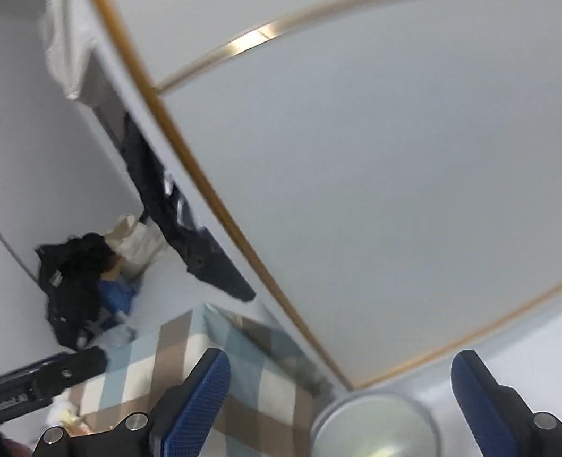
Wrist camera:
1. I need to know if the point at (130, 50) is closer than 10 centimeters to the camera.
no
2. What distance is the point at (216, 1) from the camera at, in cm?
23.3 centimeters
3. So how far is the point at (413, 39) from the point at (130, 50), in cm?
25.9 centimeters
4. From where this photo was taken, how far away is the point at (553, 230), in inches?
15.0 inches
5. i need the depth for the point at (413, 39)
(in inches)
10.0 inches
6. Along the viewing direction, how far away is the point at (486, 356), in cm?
53.1 centimeters
